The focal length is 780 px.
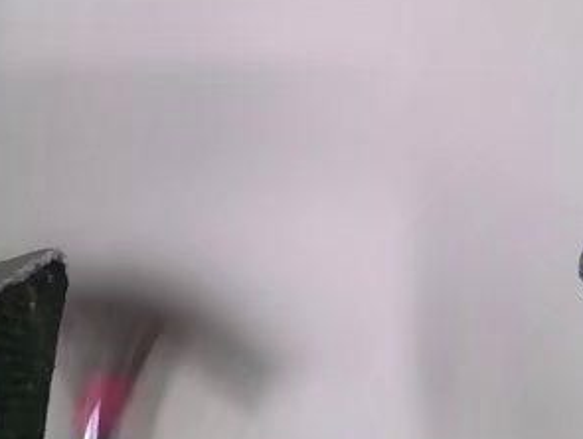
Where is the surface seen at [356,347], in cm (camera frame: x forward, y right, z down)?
(17.3, 1.4, 2.8)

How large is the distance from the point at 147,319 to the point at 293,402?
0.127 feet

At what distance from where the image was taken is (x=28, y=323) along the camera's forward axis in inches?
3.38

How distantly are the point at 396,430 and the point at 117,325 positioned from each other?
0.221 ft

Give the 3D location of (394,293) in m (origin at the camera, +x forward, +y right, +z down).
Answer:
(0.175, 0.023, 0.016)

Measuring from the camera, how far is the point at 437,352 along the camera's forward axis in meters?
0.168

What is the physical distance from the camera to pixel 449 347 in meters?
0.168

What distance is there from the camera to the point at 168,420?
0.571ft

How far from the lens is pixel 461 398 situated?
0.163 meters

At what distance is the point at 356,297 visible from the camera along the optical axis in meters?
0.176

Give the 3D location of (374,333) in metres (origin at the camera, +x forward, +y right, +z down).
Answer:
(0.173, 0.018, 0.025)

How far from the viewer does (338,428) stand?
0.169 m

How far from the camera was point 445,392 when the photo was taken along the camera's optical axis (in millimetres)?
165

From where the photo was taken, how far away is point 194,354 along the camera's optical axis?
0.177m
